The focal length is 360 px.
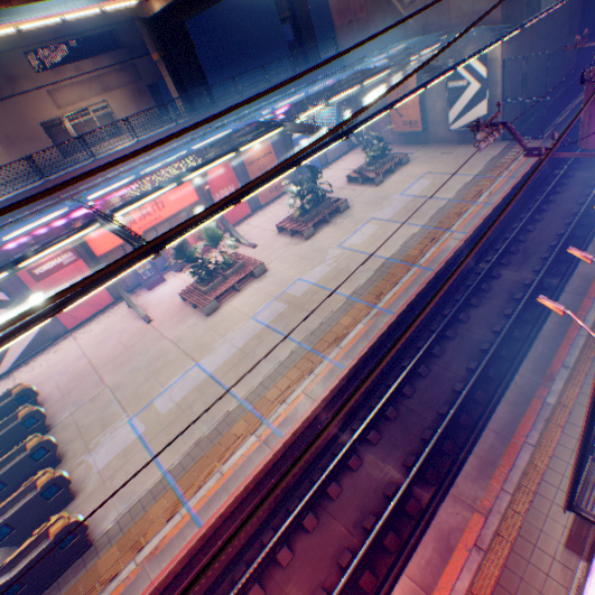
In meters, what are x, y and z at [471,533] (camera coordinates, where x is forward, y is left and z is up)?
(7.88, -3.81, -5.14)

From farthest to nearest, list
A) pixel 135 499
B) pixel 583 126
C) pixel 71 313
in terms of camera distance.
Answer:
pixel 71 313 → pixel 135 499 → pixel 583 126

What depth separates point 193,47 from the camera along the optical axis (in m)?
28.7

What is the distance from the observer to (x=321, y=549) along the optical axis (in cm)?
980

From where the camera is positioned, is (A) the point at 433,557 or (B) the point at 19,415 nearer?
(A) the point at 433,557

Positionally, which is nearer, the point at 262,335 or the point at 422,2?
the point at 262,335

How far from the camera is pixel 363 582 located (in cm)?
885

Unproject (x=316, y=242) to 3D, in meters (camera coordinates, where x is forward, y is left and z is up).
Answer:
(19.89, -1.12, 3.11)

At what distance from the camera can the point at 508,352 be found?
1211 cm

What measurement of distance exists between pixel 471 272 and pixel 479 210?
3.65 m

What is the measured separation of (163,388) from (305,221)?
11638mm

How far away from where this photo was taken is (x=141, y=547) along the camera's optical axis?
10216mm

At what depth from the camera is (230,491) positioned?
34.7 feet

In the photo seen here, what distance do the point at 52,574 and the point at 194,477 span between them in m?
3.92

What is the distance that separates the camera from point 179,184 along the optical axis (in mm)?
11240

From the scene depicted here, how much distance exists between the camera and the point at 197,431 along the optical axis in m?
12.5

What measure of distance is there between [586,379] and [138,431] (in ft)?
46.9

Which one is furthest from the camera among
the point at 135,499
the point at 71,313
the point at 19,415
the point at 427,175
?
the point at 427,175

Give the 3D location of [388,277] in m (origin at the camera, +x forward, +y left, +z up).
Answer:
(15.53, -4.04, 0.91)

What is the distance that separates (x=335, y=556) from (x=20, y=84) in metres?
41.4

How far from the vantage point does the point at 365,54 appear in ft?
83.6

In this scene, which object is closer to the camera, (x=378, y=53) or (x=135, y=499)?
(x=135, y=499)

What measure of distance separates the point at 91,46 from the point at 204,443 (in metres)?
39.7
